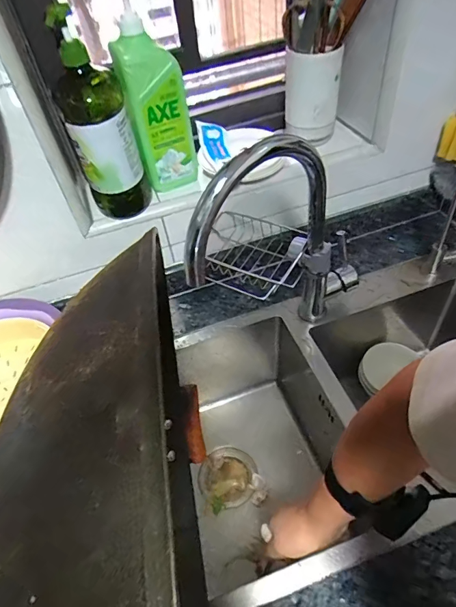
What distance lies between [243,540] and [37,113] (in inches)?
28.62

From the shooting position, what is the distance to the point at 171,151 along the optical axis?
25.72 inches

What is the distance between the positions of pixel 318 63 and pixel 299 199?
8.60 inches

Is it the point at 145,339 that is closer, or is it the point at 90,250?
the point at 145,339

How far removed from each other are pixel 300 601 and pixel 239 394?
0.433m

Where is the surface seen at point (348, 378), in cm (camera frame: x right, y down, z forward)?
(26.3, 16.4, 87.8)

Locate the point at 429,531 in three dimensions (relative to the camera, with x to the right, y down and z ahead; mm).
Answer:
(243, 275, 483)

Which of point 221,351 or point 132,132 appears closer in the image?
point 132,132

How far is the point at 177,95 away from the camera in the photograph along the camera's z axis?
1.968ft

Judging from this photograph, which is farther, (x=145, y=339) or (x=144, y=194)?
(x=144, y=194)

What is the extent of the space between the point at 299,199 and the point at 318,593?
600mm

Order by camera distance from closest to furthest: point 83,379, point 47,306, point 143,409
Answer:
point 143,409 < point 83,379 < point 47,306

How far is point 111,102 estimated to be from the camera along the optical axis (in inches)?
21.78

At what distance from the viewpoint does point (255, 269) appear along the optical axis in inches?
32.47

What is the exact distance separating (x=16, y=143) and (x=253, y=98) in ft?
1.575

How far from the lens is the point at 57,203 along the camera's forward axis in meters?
0.624

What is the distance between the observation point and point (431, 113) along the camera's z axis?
793mm

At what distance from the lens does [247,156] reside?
1.559 ft

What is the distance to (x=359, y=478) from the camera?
1.390ft

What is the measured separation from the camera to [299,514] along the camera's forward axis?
49.0 centimetres

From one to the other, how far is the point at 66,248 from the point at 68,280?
2.22 inches

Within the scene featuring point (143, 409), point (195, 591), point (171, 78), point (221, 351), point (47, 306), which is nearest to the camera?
point (143, 409)

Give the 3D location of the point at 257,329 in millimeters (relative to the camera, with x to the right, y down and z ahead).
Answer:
(57, 50, 773)
